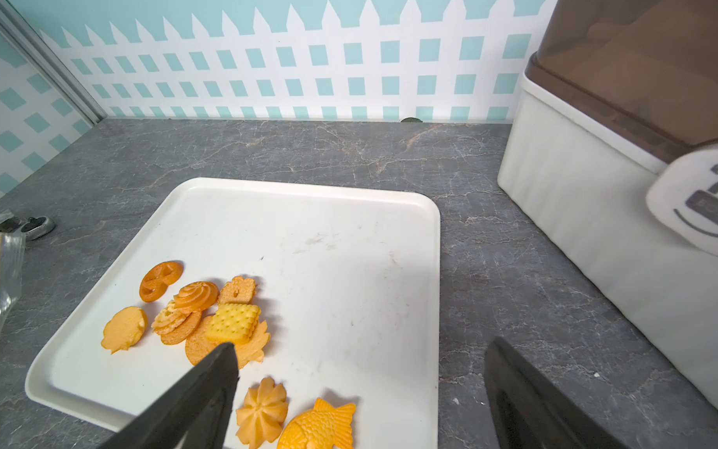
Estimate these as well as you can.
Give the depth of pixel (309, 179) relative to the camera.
Looks like 39.3 centimeters.
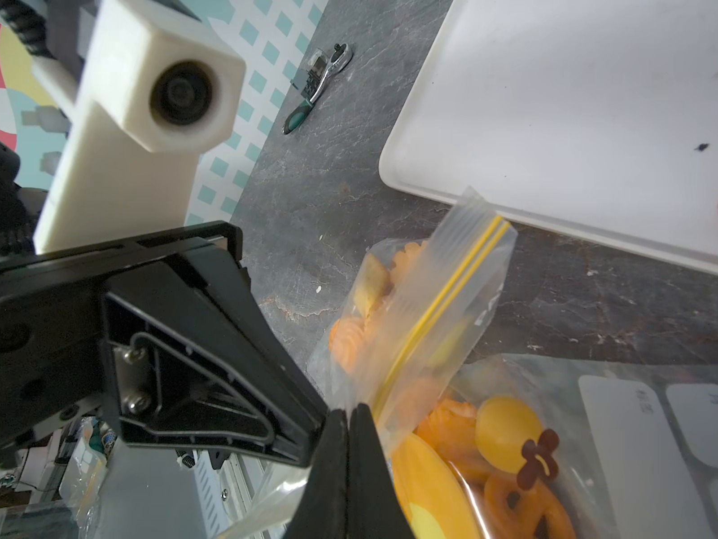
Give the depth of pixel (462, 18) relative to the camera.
Looks like 28.8 centimeters.
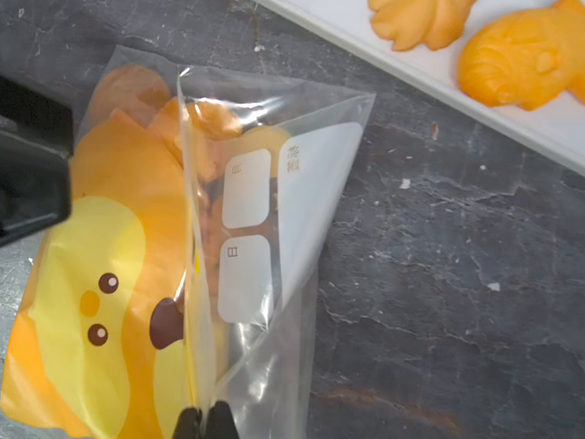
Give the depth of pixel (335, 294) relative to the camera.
Looks like 16.9 centimeters.
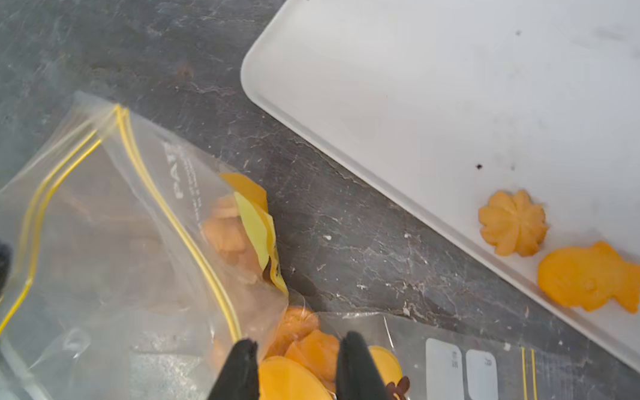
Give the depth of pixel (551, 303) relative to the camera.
Looks like 28.5 centimeters.
